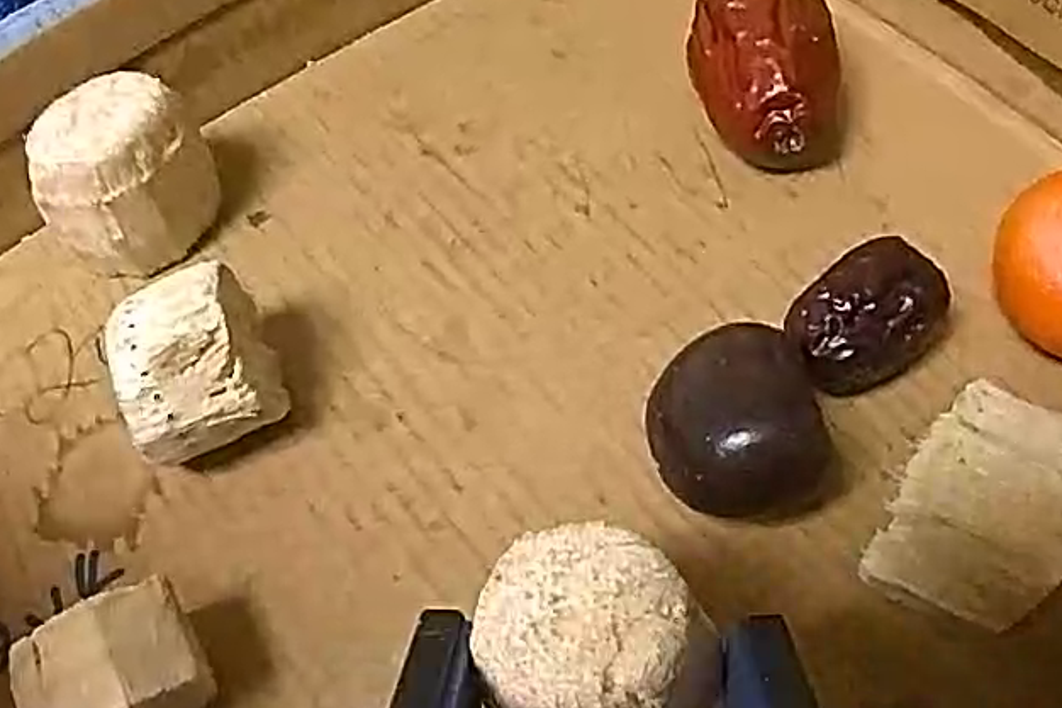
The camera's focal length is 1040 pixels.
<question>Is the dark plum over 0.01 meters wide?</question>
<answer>yes</answer>
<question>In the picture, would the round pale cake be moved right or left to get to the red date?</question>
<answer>right</answer>
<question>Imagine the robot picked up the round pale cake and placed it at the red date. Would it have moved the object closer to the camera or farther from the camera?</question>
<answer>farther</answer>
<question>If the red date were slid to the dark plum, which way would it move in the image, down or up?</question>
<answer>down</answer>
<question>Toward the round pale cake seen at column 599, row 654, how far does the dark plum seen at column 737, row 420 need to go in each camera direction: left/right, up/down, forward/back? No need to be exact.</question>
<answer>0.02 meters to the left, then 0.02 meters down, then 0.03 meters back</answer>
